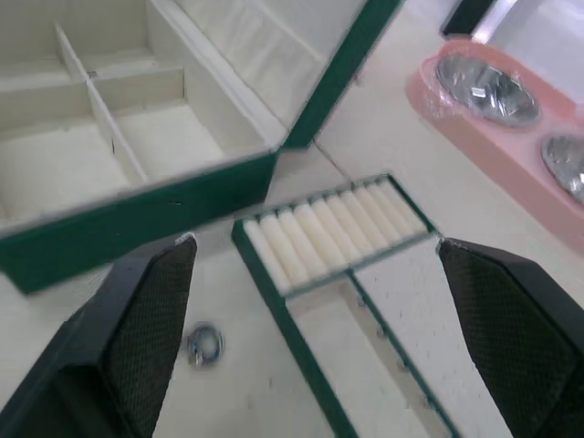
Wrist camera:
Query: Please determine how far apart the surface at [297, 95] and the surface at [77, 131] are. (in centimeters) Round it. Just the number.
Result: 17
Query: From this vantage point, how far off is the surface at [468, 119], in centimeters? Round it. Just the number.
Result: 40
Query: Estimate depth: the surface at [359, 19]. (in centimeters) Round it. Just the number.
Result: 19
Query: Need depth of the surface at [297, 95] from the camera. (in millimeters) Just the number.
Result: 243
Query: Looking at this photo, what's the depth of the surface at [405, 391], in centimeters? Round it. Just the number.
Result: 21
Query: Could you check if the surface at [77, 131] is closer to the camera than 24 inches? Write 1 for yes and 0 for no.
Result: 1
